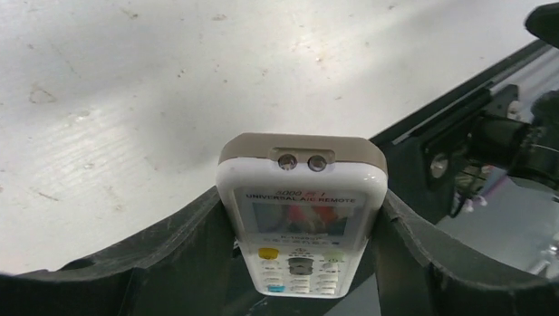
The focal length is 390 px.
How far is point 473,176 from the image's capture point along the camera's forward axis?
506mm

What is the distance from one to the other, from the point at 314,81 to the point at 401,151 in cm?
14.8

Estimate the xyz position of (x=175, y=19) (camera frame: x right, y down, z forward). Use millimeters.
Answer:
(-69, -93, 268)

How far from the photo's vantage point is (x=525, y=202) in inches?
25.04

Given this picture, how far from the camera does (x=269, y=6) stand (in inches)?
11.77

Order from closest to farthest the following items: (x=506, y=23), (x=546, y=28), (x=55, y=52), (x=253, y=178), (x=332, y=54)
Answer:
1. (x=253, y=178)
2. (x=546, y=28)
3. (x=55, y=52)
4. (x=332, y=54)
5. (x=506, y=23)

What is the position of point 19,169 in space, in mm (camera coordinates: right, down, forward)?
(-155, 7, 249)

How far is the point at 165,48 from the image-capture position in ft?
0.89

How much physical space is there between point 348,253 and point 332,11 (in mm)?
247

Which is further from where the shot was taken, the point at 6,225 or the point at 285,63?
the point at 285,63

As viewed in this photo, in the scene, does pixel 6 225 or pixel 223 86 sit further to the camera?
pixel 223 86

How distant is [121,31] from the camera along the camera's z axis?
25.4cm

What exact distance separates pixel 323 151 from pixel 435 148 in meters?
0.38

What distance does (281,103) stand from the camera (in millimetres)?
330

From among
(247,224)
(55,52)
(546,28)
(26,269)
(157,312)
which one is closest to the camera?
(157,312)

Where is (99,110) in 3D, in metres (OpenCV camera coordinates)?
(-0.115, -0.030, 0.262)

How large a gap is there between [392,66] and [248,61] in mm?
160

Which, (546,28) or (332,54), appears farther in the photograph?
(332,54)

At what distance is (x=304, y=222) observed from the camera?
0.12 m

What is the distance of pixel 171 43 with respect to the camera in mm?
271

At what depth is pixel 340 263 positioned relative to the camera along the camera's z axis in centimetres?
15.0

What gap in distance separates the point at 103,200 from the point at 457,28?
1.277ft

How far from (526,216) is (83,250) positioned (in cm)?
68.1
